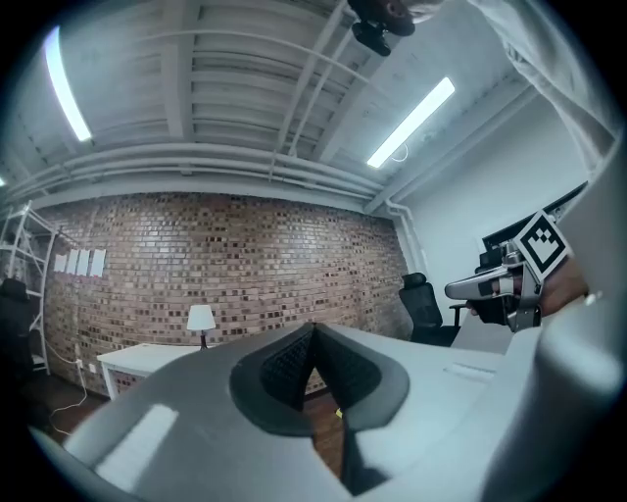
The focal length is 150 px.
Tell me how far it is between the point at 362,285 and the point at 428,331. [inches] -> Just about 38.5 inches.
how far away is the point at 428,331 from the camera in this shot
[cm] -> 118.2 centimetres or so.
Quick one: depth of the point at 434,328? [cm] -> 124.5 centimetres from the camera.
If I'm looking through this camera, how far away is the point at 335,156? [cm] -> Around 202.6 centimetres.
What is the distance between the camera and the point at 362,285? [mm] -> Looks like 1939 millimetres.
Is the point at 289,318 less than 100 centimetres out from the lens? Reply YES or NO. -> NO.
